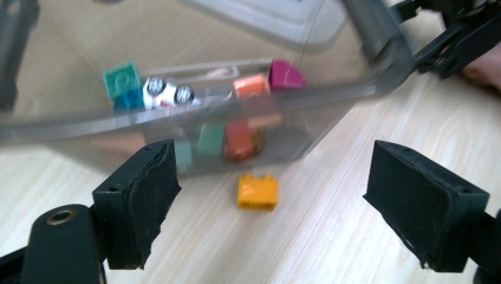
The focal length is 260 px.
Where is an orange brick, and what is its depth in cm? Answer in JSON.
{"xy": [258, 191], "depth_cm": 20.4}
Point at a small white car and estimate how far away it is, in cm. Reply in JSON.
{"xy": [168, 91], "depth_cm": 22.3}
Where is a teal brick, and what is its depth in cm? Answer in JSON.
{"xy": [122, 78], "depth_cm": 25.3}
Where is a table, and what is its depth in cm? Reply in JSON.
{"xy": [331, 237], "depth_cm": 21.9}
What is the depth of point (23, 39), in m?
0.17
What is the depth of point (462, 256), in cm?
6.6
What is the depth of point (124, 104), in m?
0.23
